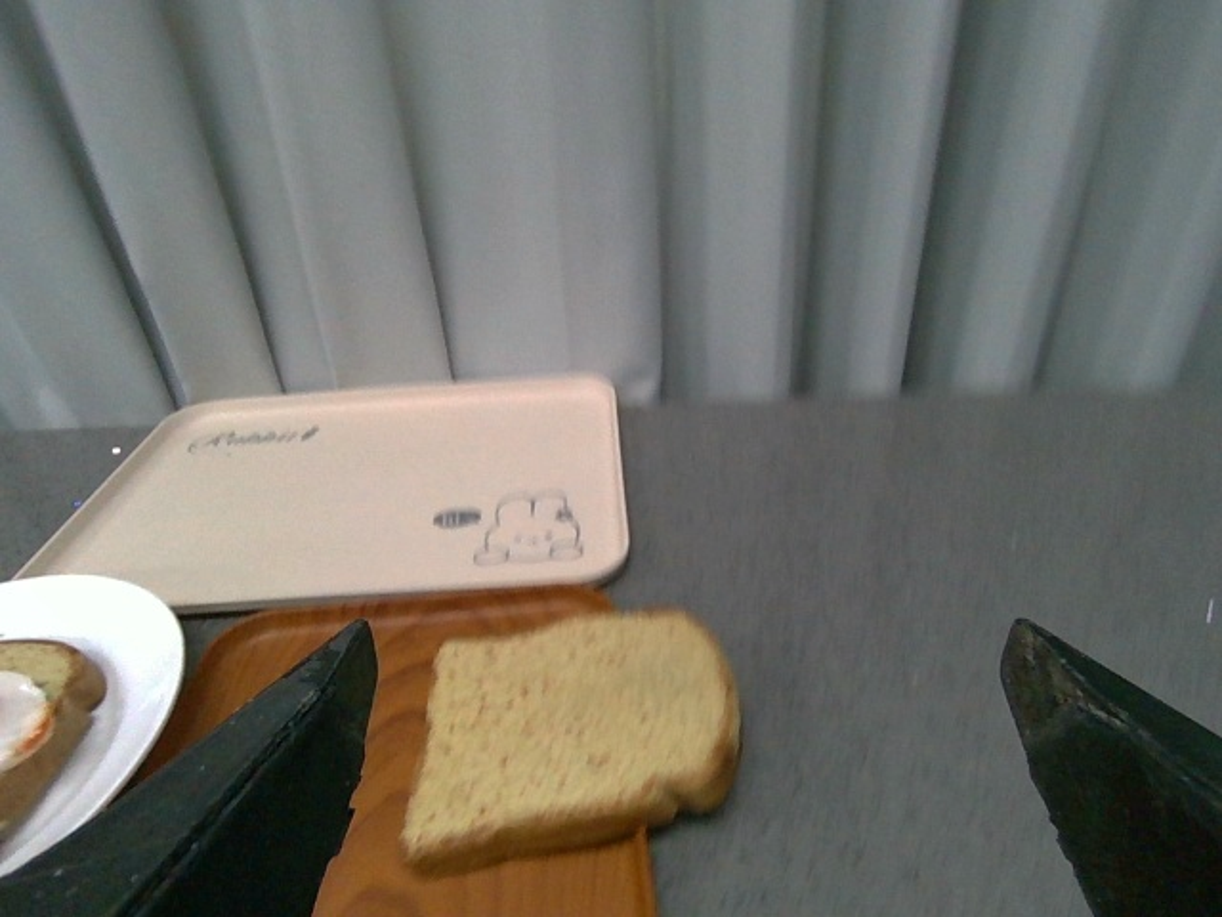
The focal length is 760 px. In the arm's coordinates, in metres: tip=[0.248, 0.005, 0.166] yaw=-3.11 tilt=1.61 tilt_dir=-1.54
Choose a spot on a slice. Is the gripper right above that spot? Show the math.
Slice: at (583, 726)
Going straight down, the gripper lands: below the picture
Offset right in the picture ~ -0.029 m
Offset up in the picture ~ 0.161 m
Picture right, in the arm's axes = (cos(yaw), sin(yaw)) = (cos(-3.11), sin(-3.11)) = (-1.000, -0.032)
Picture up, in the arm's axes = (-sin(yaw), cos(yaw)) = (0.032, -1.000)
Move = offset right * picture right + offset up * picture up = -0.029 * (-1.000, -0.032) + 0.161 * (0.032, -1.000) = (0.034, -0.160) m
Target = tip + move = (0.248, 0.005) + (0.034, -0.160) = (0.282, -0.155) m
Distance to move = sqrt(0.034**2 + (-0.160)**2) = 0.164 m
Lined up (within 0.02 m)? 0.164 >= 0.02, so no
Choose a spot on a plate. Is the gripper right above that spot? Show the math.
Plate: at (111, 619)
Going straight down, the gripper lands: below the picture
Offset right in the picture ~ -0.284 m
Offset up in the picture ~ 0.237 m
Picture right, in the arm's axes = (cos(yaw), sin(yaw)) = (cos(-3.11), sin(-3.11)) = (-1.000, -0.032)
Picture up, in the arm's axes = (-sin(yaw), cos(yaw)) = (0.032, -1.000)
Move = offset right * picture right + offset up * picture up = -0.284 * (-1.000, -0.032) + 0.237 * (0.032, -1.000) = (0.292, -0.228) m
Target = tip + move = (0.248, 0.005) + (0.292, -0.228) = (0.540, -0.223) m
Distance to move = sqrt(0.292**2 + (-0.228)**2) = 0.370 m
Lined up (within 0.02 m)? 0.370 >= 0.02, so no
